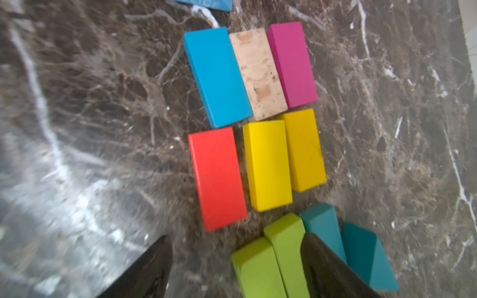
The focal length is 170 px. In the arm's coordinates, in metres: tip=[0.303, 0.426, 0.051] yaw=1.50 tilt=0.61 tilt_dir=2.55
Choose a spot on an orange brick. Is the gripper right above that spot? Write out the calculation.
Orange brick: pixel (304, 149)
Where the gripper would land: (229, 229)
Gap right in the image ≈ 0.062 m
Gap up in the image ≈ 0.053 m
Image right, in the arm's axes = (cos(yaw), sin(yaw)) = (cos(1.50), sin(1.50)) = (0.071, 0.997)
Image up, in the arm's axes = (-sin(yaw), cos(yaw)) = (-0.997, 0.071)
Move = gap right * image right + gap up * image up = 0.062 * (0.071, 0.997) + 0.053 * (-0.997, 0.071) = (-0.048, 0.066) m
New position = tip + move = (0.303, 0.426) + (-0.048, 0.066) = (0.255, 0.492) m
Length of the move = sqrt((-0.048)^2 + 0.066^2) = 0.082 m
Lined up (within 0.02 m)? 0.082 >= 0.02, so no
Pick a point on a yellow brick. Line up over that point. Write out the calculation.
Yellow brick: pixel (266, 165)
Where the gripper would land: (229, 229)
Gap right in the image ≈ 0.028 m
Gap up in the image ≈ 0.040 m
Image right, in the arm's axes = (cos(yaw), sin(yaw)) = (cos(1.50), sin(1.50)) = (0.071, 0.997)
Image up, in the arm's axes = (-sin(yaw), cos(yaw)) = (-0.997, 0.071)
Move = gap right * image right + gap up * image up = 0.028 * (0.071, 0.997) + 0.040 * (-0.997, 0.071) = (-0.038, 0.031) m
New position = tip + move = (0.303, 0.426) + (-0.038, 0.031) = (0.265, 0.457) m
Length of the move = sqrt((-0.038)^2 + 0.031^2) = 0.049 m
Lined up before the move (within 0.02 m)? 0.049 >= 0.02, so no
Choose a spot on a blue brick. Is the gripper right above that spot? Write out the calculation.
Blue brick: pixel (216, 77)
Where the gripper would land: (229, 229)
Gap right in the image ≈ -0.011 m
Gap up in the image ≈ 0.095 m
Image right, in the arm's axes = (cos(yaw), sin(yaw)) = (cos(1.50), sin(1.50)) = (0.071, 0.997)
Image up, in the arm's axes = (-sin(yaw), cos(yaw)) = (-0.997, 0.071)
Move = gap right * image right + gap up * image up = -0.011 * (0.071, 0.997) + 0.095 * (-0.997, 0.071) = (-0.095, -0.004) m
New position = tip + move = (0.303, 0.426) + (-0.095, -0.004) = (0.208, 0.422) m
Length of the move = sqrt((-0.095)^2 + (-0.004)^2) = 0.095 m
Lined up (within 0.02 m)? 0.095 >= 0.02, so no
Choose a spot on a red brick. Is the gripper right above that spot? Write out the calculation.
Red brick: pixel (216, 178)
Where the gripper would land: (229, 229)
Gap right in the image ≈ -0.009 m
Gap up in the image ≈ 0.032 m
Image right, in the arm's axes = (cos(yaw), sin(yaw)) = (cos(1.50), sin(1.50)) = (0.071, 0.997)
Image up, in the arm's axes = (-sin(yaw), cos(yaw)) = (-0.997, 0.071)
Move = gap right * image right + gap up * image up = -0.009 * (0.071, 0.997) + 0.032 * (-0.997, 0.071) = (-0.033, -0.007) m
New position = tip + move = (0.303, 0.426) + (-0.033, -0.007) = (0.270, 0.419) m
Length of the move = sqrt((-0.033)^2 + (-0.007)^2) = 0.034 m
Lined up (within 0.02 m)? 0.034 >= 0.02, so no
